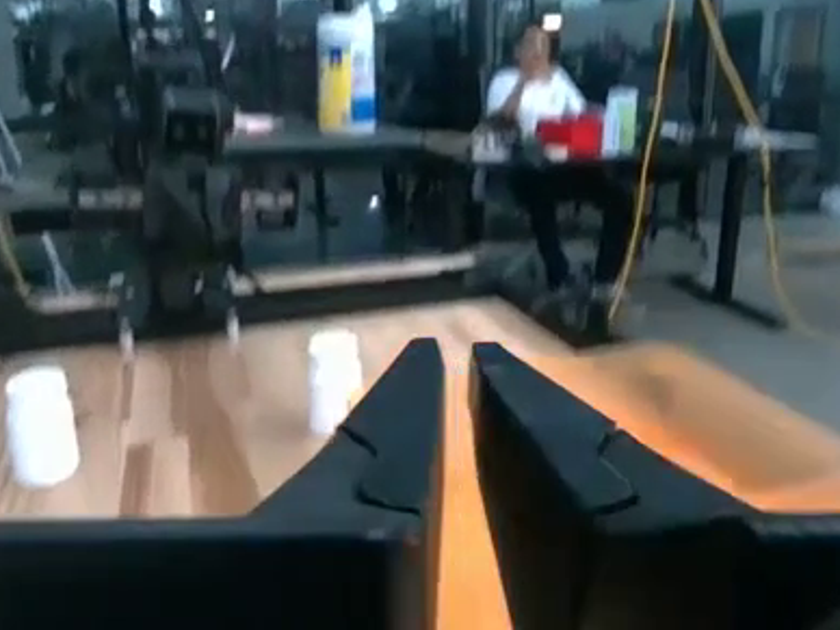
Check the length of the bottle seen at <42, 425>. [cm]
8.0

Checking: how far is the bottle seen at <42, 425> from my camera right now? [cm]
47.1

